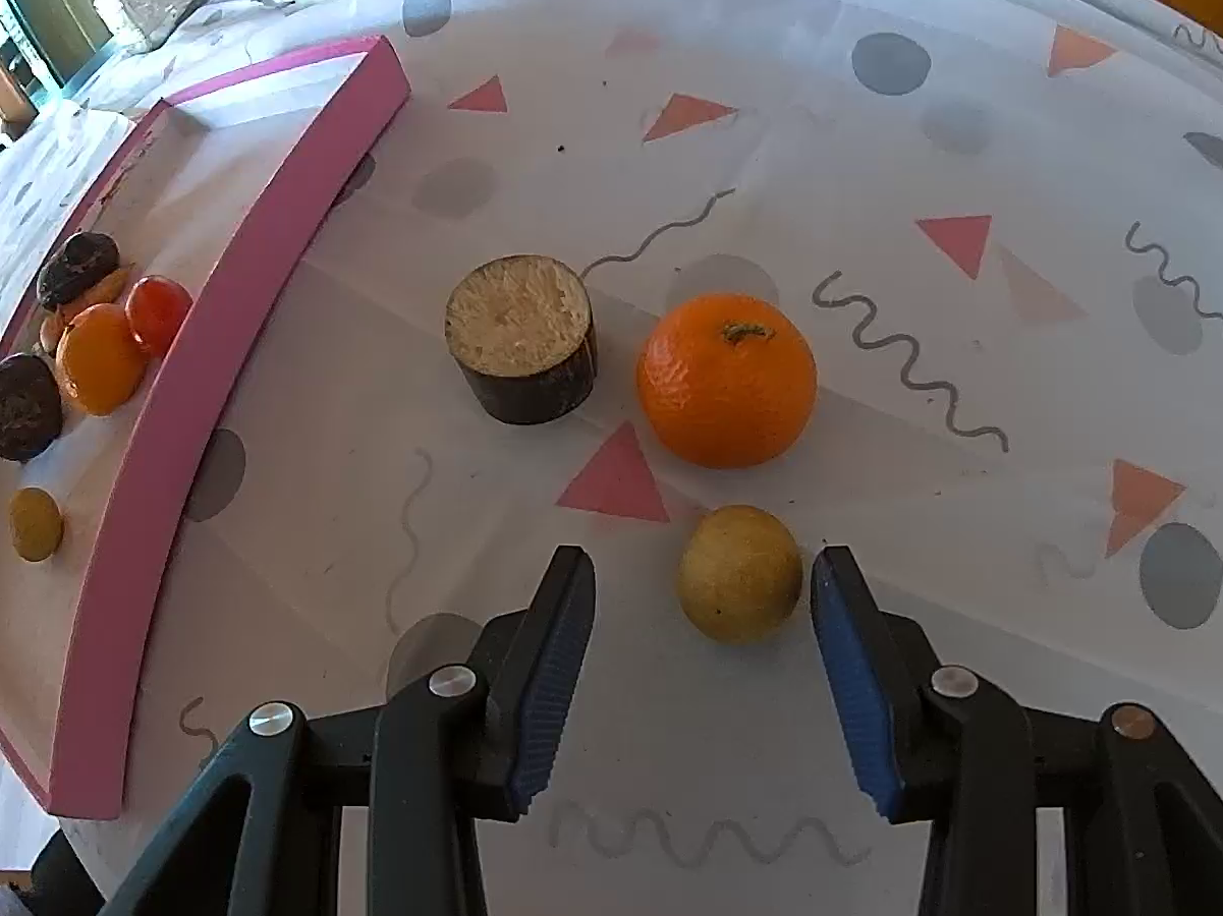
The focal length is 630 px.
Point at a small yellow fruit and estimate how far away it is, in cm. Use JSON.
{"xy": [740, 577], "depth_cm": 11.8}
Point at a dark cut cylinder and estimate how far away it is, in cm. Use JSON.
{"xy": [519, 330], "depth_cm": 13.9}
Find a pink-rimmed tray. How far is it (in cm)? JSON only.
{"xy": [214, 196], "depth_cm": 20.8}
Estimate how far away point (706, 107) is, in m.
0.21
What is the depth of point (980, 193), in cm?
18.7
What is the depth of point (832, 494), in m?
0.14
